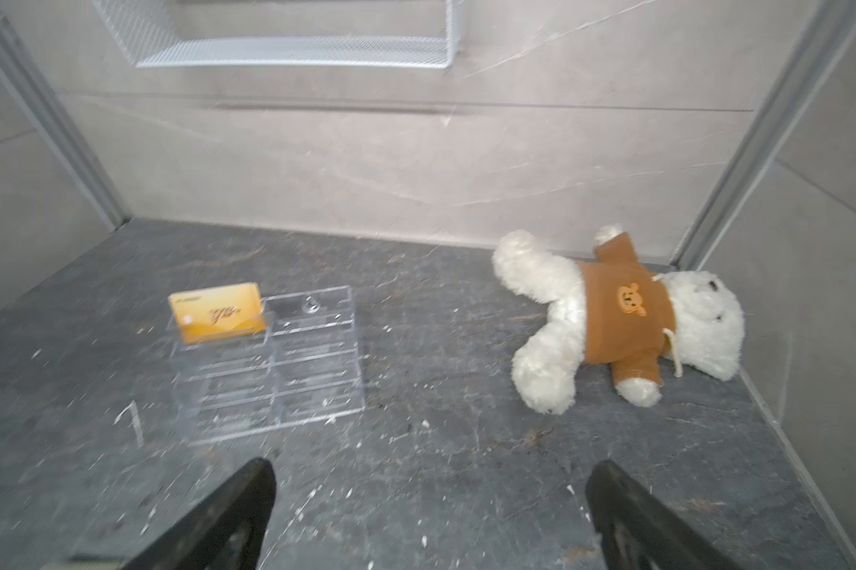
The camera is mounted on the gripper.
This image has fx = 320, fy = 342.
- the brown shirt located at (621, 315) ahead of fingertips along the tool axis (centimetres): 26.6
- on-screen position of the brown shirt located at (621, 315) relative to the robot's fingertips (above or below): above
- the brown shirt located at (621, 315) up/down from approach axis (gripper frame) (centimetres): down 10.7
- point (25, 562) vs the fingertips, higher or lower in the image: lower
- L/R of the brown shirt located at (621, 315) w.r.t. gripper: right
